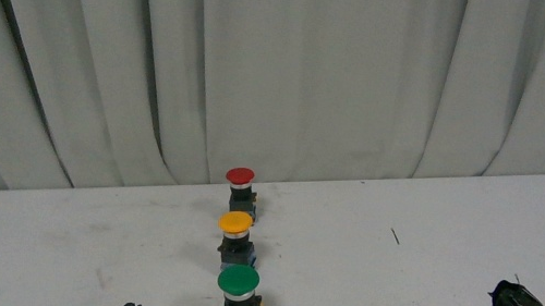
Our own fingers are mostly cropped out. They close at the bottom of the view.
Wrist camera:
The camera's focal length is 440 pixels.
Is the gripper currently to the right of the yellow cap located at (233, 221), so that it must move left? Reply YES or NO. YES
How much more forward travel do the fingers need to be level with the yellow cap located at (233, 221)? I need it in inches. 13.3 in
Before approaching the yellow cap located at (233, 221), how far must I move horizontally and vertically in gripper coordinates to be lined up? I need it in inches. left: 1.7 in; down: 7.4 in
